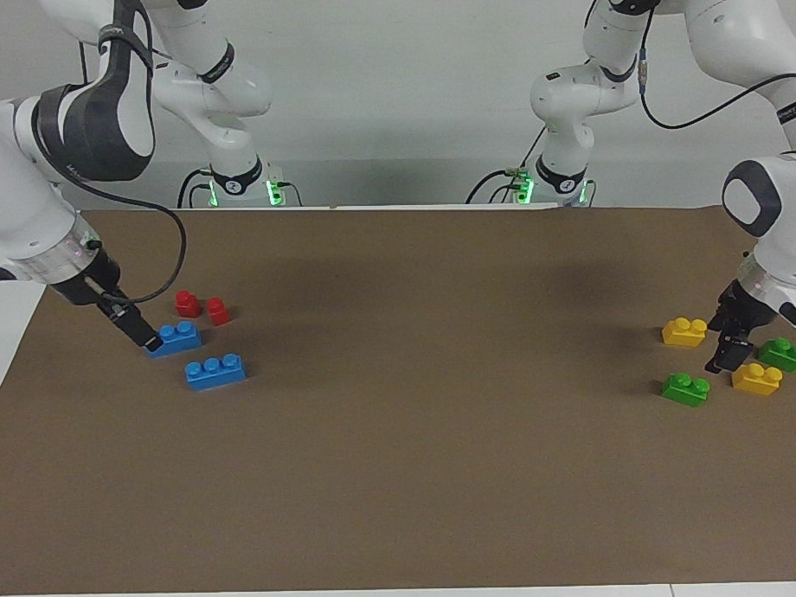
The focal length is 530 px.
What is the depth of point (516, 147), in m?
1.88
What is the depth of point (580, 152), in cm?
123.6
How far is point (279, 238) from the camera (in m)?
1.19
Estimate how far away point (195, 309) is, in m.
1.05
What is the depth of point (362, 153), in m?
1.87
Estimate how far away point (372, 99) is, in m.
1.70
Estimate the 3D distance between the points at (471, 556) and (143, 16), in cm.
86.6
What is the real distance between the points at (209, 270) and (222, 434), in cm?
38.3
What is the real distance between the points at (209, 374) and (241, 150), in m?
0.56
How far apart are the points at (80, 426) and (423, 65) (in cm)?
133.1
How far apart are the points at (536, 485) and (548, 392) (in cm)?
17.8
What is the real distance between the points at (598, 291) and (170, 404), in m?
0.86
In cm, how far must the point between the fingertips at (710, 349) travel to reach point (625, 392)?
15.9
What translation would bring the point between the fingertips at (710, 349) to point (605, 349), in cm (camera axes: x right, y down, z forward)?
-12.7, 0.8, 13.5
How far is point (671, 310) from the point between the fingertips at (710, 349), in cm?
20.7
